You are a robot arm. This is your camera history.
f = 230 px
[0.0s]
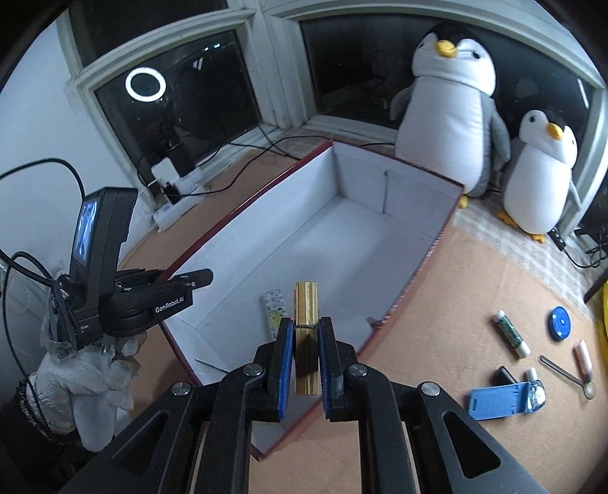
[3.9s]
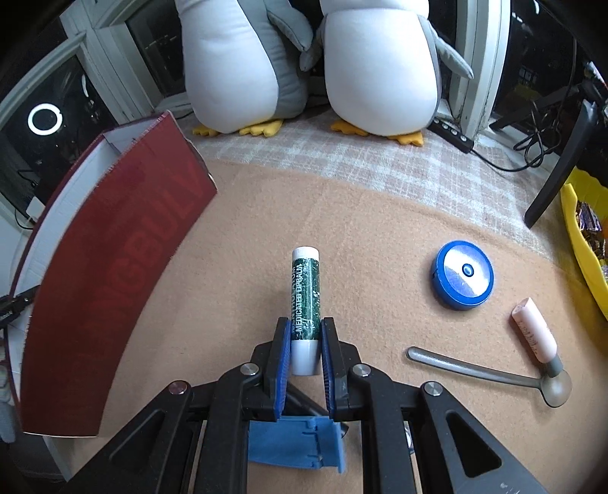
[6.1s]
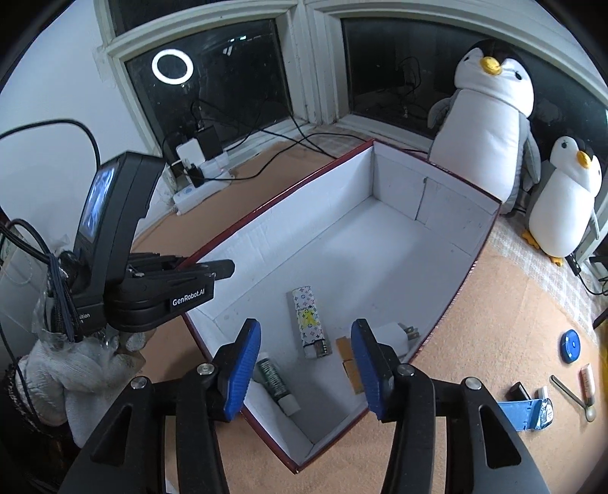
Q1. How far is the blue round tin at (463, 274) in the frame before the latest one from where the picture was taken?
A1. 132 millimeters

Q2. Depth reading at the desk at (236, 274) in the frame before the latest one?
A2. 173 millimeters

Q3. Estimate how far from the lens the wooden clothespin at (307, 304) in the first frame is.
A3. 121 millimeters

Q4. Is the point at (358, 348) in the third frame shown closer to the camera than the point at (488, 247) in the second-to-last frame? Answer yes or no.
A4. yes

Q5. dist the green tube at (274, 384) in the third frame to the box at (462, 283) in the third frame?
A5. 187 millimeters

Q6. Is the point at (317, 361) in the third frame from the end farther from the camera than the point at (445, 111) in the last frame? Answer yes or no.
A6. no

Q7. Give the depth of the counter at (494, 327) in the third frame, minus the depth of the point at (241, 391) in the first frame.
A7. 142 millimeters

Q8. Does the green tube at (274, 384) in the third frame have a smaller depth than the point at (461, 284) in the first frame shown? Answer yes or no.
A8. yes

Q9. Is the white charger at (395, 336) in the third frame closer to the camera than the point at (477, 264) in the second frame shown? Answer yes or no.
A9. no

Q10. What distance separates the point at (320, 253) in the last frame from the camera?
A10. 301 millimeters

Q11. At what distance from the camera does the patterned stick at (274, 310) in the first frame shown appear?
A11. 261 millimeters

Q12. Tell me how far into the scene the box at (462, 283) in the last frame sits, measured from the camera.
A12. 144 millimeters

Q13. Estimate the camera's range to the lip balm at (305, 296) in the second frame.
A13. 118 millimeters

